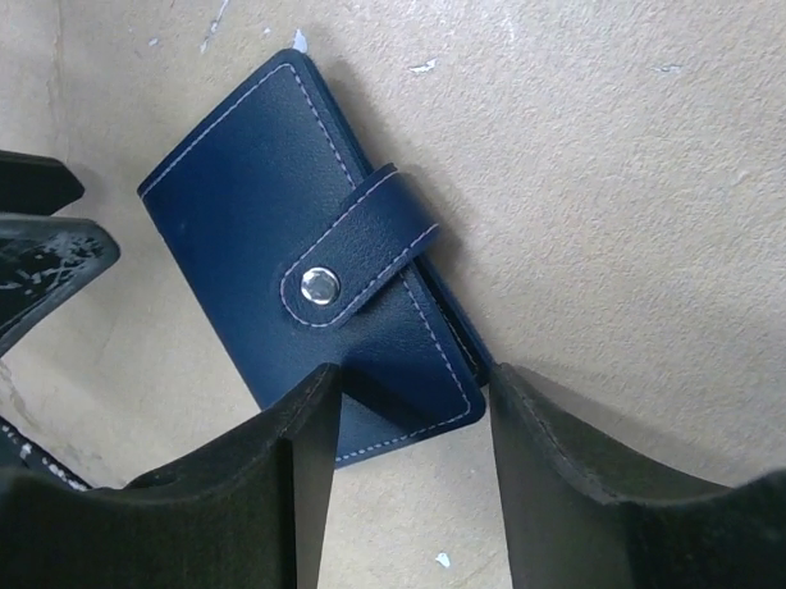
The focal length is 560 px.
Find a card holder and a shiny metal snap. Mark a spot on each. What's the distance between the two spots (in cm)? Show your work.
Card holder: pixel (298, 231), depth ≈ 14.8 cm
Shiny metal snap: pixel (320, 281), depth ≈ 13.7 cm
Difference across the image ≈ 1.6 cm
Depth difference = 14.8 - 13.7 = 1.1 cm
Straight-line distance = sqrt(difference across the image^2 + depth difference^2) = sqrt(1.6^2 + 1.1^2) = 1.9 cm
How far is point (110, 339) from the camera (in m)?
0.225
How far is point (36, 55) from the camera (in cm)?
18.8
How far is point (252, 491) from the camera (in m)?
0.072
